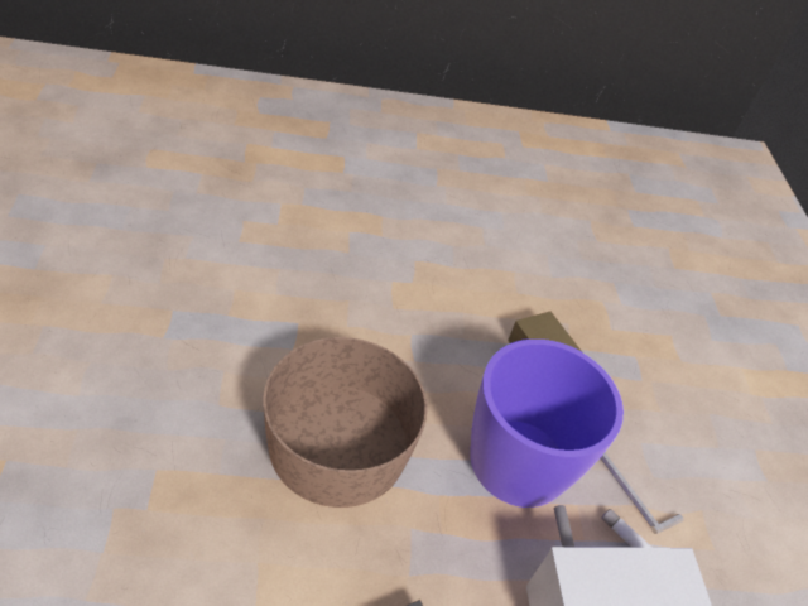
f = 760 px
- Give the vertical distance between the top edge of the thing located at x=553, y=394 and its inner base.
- about 7.1 cm
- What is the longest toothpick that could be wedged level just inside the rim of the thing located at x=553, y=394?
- about 7.6 cm
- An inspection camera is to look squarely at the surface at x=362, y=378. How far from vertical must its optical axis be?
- about 84 deg
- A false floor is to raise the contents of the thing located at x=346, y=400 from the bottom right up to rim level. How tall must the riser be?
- about 4.4 cm
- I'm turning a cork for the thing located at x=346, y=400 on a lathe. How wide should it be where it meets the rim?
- about 9.4 cm
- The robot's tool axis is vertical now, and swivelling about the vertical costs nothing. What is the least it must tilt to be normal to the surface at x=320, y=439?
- about 0 deg
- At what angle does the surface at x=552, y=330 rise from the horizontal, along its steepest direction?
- about 0 deg
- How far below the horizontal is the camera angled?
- about 46 deg
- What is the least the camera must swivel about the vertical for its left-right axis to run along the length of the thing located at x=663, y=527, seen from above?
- about 63 deg
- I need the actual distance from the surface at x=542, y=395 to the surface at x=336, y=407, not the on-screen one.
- about 13.6 cm
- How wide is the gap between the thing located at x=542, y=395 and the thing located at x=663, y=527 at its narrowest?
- about 2.3 cm
